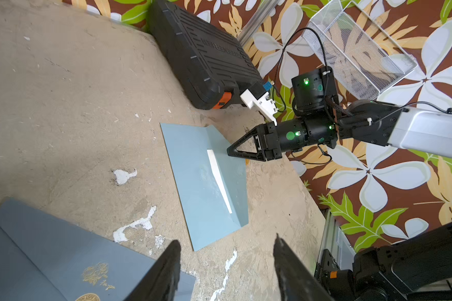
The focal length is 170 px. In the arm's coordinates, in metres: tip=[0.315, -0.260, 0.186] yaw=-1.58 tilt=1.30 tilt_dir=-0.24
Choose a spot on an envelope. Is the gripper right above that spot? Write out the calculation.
Envelope: pixel (52, 264)
Going straight down, the gripper lands at: (131, 285)
Gap right in the image ≈ -0.077 m
Gap up in the image ≈ 0.009 m
Image right, in the arm's axes = (cos(yaw), sin(yaw)) = (cos(-1.58), sin(-1.58)) = (-0.009, -1.000)
Image up, in the arm's axes = (-sin(yaw), cos(yaw)) = (1.000, -0.009)
Move = gap right · image right + gap up · image up = -0.077 · (-0.009, -1.000) + 0.009 · (1.000, -0.009) = (0.010, 0.077) m
Target = tip + move = (0.315, -0.260) + (0.010, 0.077) = (0.325, -0.183) m
Distance to move = √(0.010² + 0.077²) = 0.078 m
Lined up (within 0.02 m)? 0.078 ≥ 0.02, so no
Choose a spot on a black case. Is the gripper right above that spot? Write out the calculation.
Black case: pixel (213, 68)
Going straight down, the gripper lands at: (131, 285)
Gap right in the image ≈ 0.017 m
Gap up in the image ≈ 0.393 m
Image right, in the arm's axes = (cos(yaw), sin(yaw)) = (cos(-1.58), sin(-1.58)) = (-0.009, -1.000)
Image up, in the arm's axes = (-sin(yaw), cos(yaw)) = (1.000, -0.009)
Move = gap right · image right + gap up · image up = 0.017 · (-0.009, -1.000) + 0.393 · (1.000, -0.009) = (0.393, -0.021) m
Target = tip + move = (0.315, -0.260) + (0.393, -0.021) = (0.708, -0.281) m
Distance to move = √(0.393² + (-0.021)²) = 0.394 m
Lined up (within 0.02 m)? 0.394 ≥ 0.02, so no
